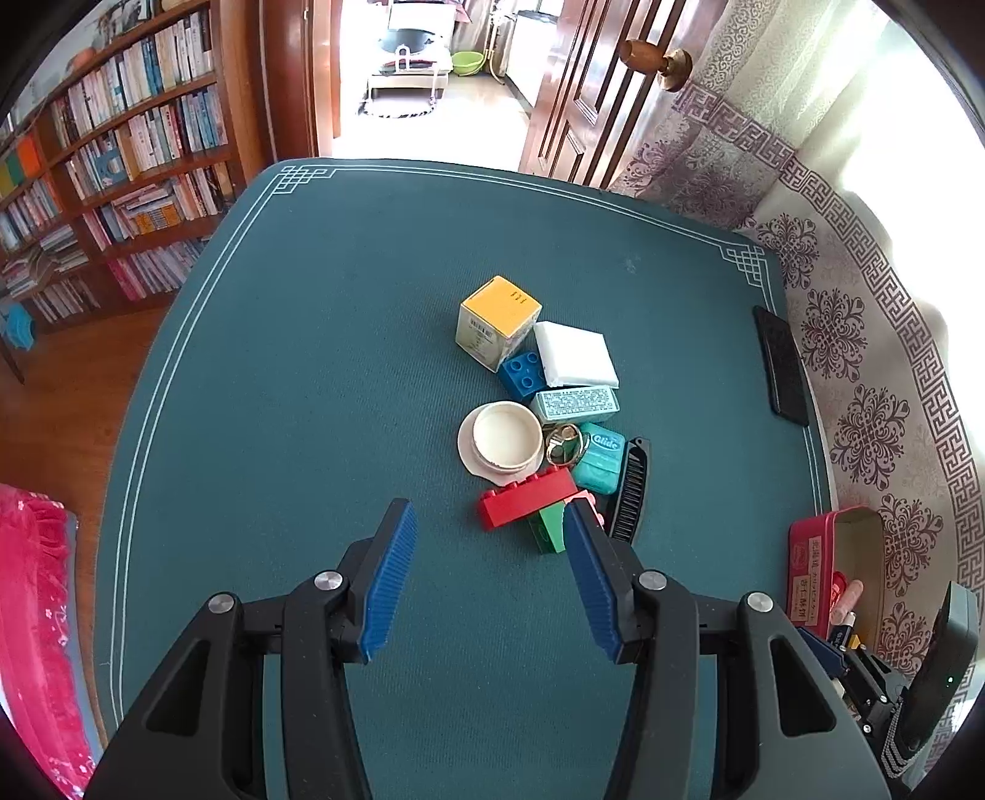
> With pixel x growing to the right, is the x of the black phone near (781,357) minus the x of the black comb positive or negative?
positive
> If the photo is flipped horizontally, on which side of the black comb would the black phone appear: right or left?
left
> A scanner reads this picture one horizontal line at a time, beginning with the top line. Which of the black comb or the black phone does it reach first?
the black phone
> In standard image coordinates, where y grows downward, which of the blue brick near (521,373) or the black comb has the larger y value?
the black comb
